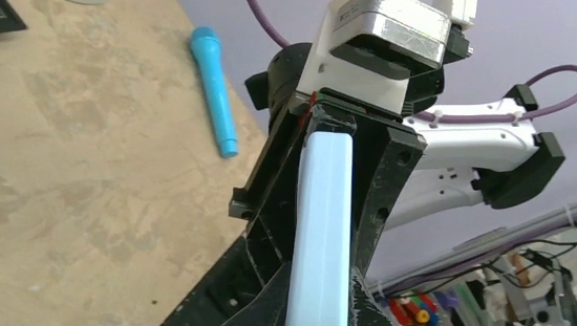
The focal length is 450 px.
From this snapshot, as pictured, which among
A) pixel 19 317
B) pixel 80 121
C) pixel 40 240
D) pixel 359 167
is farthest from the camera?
pixel 80 121

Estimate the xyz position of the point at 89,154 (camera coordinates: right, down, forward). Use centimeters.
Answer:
(-21.9, -0.8, 53.3)

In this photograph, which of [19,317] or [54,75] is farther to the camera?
[54,75]

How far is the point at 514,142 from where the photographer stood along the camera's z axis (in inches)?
16.33

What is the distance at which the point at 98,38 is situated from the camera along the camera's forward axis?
63.4 cm

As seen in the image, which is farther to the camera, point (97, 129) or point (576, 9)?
point (576, 9)

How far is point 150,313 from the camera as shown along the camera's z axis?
0.495 meters

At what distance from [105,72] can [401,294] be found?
67.0 cm

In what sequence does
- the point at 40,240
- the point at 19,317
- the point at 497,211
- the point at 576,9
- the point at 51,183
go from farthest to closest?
the point at 497,211 > the point at 576,9 > the point at 51,183 > the point at 40,240 > the point at 19,317

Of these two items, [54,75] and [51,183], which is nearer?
[51,183]

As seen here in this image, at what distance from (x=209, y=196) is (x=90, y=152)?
7.00 inches

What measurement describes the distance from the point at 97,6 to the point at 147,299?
1.338ft

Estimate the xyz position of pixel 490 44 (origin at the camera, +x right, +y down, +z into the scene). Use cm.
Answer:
(33.2, -19.5, 71.7)

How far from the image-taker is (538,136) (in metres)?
0.422

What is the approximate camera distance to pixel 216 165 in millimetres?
713

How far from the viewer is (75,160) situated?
1.686ft

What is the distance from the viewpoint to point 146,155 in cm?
60.5

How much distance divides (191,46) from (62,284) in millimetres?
476

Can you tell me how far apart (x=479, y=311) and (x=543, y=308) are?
63.4 centimetres

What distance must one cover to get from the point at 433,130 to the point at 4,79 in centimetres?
42.8

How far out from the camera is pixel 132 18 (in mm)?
718

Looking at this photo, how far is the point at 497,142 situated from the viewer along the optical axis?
41.1 cm

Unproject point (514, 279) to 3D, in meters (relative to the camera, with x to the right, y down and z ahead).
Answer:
(0.446, 0.229, 0.827)
